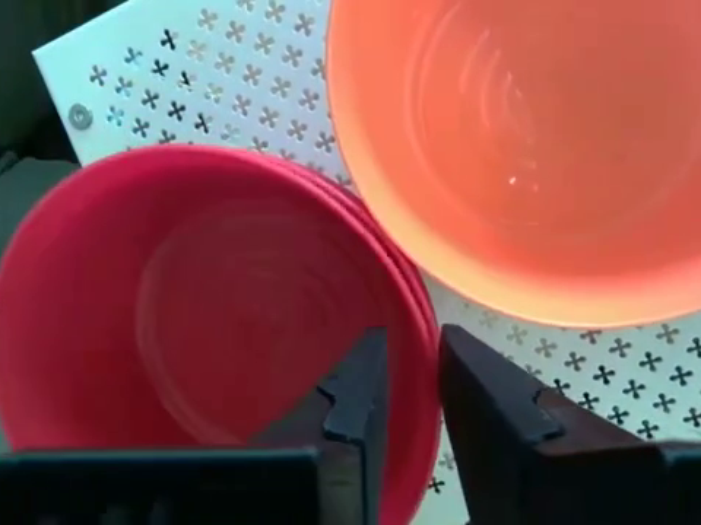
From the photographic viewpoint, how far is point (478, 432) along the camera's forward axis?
0.077 metres

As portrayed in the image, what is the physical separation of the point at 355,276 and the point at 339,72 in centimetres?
6.2

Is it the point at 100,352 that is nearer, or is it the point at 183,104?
the point at 100,352

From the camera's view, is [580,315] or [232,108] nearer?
[580,315]

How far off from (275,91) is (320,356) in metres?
0.095

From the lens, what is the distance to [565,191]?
14.5 cm

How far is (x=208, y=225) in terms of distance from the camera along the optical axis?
0.151 m

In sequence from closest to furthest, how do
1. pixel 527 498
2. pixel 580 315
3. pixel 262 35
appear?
1. pixel 527 498
2. pixel 580 315
3. pixel 262 35

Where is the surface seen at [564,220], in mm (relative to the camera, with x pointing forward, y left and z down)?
(146, -67, -13)

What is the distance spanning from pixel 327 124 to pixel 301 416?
0.412 feet

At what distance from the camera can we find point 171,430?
16.1 cm

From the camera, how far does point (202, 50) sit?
174 mm

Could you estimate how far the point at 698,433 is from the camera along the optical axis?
15.8 centimetres

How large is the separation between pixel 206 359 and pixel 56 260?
5.4cm

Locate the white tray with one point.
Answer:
(232, 59)

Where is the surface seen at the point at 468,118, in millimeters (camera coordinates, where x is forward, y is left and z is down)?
(148, -37, -45)

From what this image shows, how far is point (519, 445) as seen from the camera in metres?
0.061

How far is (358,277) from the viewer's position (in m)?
0.148
